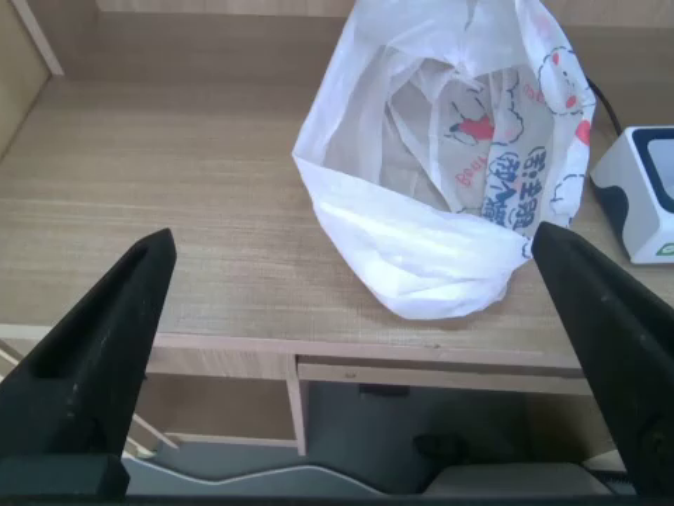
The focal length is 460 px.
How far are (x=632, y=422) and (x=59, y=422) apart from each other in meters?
0.102

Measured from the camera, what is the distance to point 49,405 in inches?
2.74

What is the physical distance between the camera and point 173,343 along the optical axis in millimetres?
379

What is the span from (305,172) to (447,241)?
0.119 metres

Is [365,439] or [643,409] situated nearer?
[643,409]

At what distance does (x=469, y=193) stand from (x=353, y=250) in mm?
163

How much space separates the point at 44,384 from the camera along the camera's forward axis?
0.073m

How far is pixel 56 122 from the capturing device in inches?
19.58

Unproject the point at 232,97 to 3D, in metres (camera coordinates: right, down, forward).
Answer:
(-0.121, -0.180, 0.535)

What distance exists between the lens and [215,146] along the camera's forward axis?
19.26 inches

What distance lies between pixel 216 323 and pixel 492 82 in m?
0.412

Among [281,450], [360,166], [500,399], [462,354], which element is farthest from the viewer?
[500,399]

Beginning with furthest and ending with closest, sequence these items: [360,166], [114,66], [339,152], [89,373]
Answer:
1. [114,66]
2. [360,166]
3. [339,152]
4. [89,373]

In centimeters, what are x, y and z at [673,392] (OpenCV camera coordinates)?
(5.6, 2.3, 8.0)

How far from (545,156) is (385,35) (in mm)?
209

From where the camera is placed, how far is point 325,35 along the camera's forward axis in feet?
2.015

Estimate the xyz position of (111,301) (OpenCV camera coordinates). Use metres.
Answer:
(-0.048, 0.010, 0.095)

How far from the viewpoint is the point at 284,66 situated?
573 millimetres

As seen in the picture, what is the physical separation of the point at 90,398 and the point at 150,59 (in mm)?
591

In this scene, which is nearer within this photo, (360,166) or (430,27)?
(360,166)

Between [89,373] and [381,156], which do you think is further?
[381,156]

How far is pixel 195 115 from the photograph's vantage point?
1.689 ft

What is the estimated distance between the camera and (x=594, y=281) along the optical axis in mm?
106
